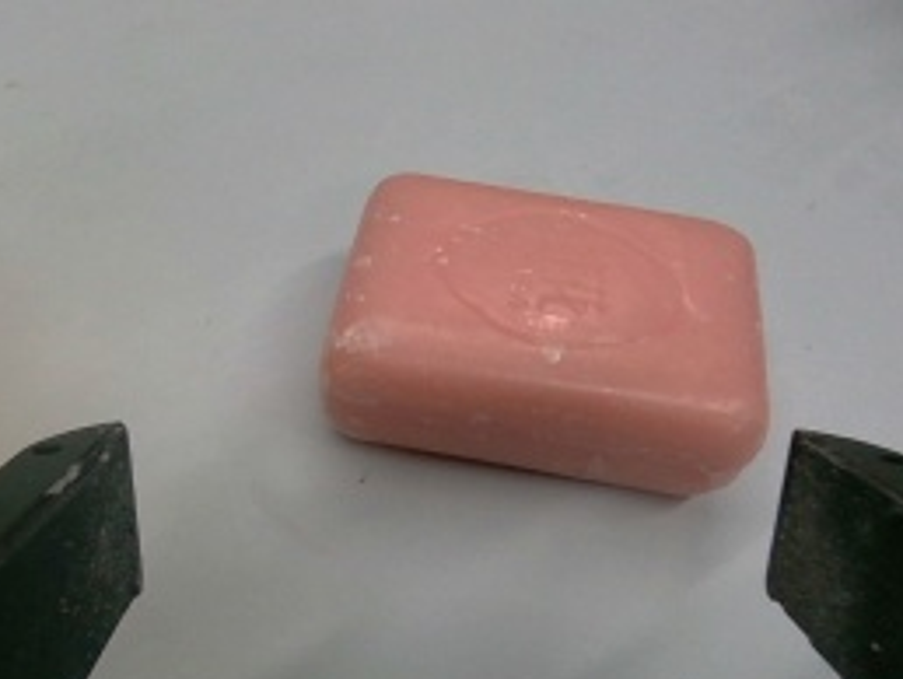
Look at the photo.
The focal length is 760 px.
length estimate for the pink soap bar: 74 millimetres
